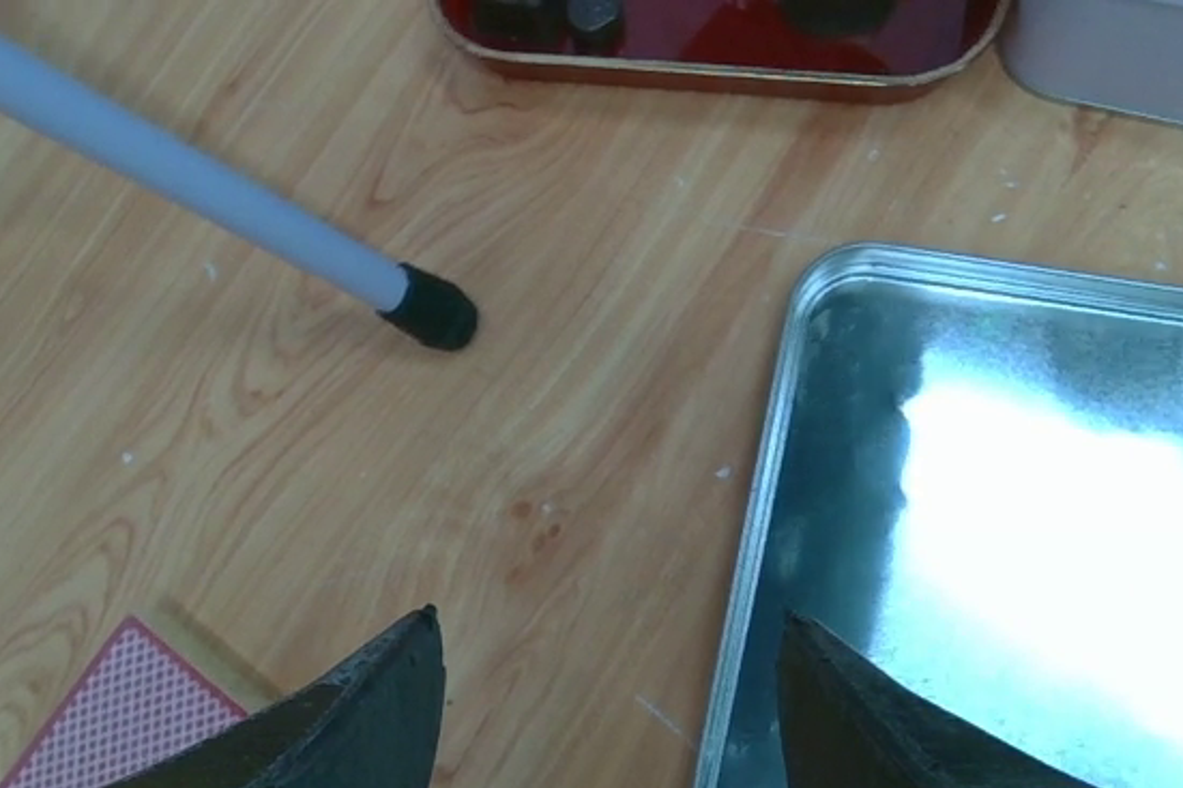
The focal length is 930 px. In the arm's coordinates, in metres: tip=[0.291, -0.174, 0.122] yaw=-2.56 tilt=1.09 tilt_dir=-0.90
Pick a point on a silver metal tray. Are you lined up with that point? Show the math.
Silver metal tray: pixel (1134, 499)
Spot straight below the gripper: (679, 661)
Gap right in the image ≈ 0.122 m
Gap up in the image ≈ 0.043 m
Image right, in the arm's axes = (cos(yaw), sin(yaw)) = (cos(-2.56), sin(-2.56)) = (-0.836, -0.549)
Image up, in the arm's axes = (-sin(yaw), cos(yaw)) = (0.549, -0.836)
Move = gap right × image right + gap up × image up = 0.122 × (-0.836, -0.549) + 0.043 × (0.549, -0.836) = (-0.078, -0.103) m
New position = tip + move = (0.291, -0.174) + (-0.078, -0.103) = (0.213, -0.277) m
Distance to move = √((-0.078)² + (-0.103)²) = 0.129 m
Lined up (within 0.02 m)? 0.129 ≥ 0.02, so no
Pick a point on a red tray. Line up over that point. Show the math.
Red tray: pixel (705, 44)
Spot straight below the gripper: (679, 661)
Gap right in the image ≈ 0.010 m
Gap up in the image ≈ 0.184 m
Image right, in the arm's axes = (cos(yaw), sin(yaw)) = (cos(-2.56), sin(-2.56)) = (-0.836, -0.549)
Image up, in the arm's axes = (-sin(yaw), cos(yaw)) = (0.549, -0.836)
Move = gap right × image right + gap up × image up = 0.010 × (-0.836, -0.549) + 0.184 × (0.549, -0.836) = (0.093, -0.159) m
New position = tip + move = (0.291, -0.174) + (0.093, -0.159) = (0.384, -0.333) m
Distance to move = √(0.093² + (-0.159)²) = 0.184 m
Lined up to begin with (within 0.02 m)? 0.184 ≥ 0.02, so no
